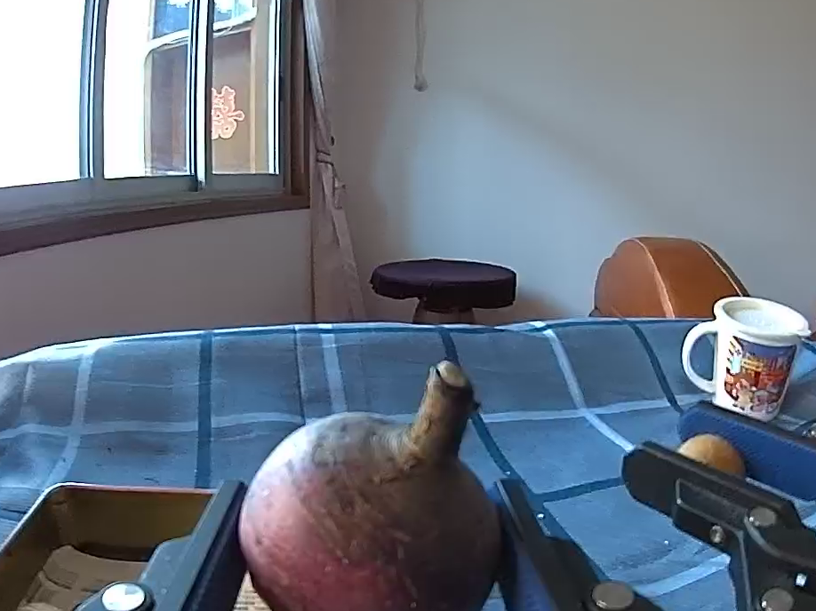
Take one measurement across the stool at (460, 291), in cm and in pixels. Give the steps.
Actual size ≈ 57.8 cm
Endpoints: (372, 291), (516, 291)
Size in pixels = 516 - 372 = 144 px
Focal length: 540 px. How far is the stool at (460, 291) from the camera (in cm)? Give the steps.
Depth = focal length × actual size / size in pixels = 540 × 57.8 / 144 = 216.8 cm
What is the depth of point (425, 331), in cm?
47.4
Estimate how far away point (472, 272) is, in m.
2.211
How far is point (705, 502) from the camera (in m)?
0.111
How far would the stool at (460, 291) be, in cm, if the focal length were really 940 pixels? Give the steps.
Depth = focal length × actual size / size in pixels = 940 × 57.8 / 144 = 377.3 cm
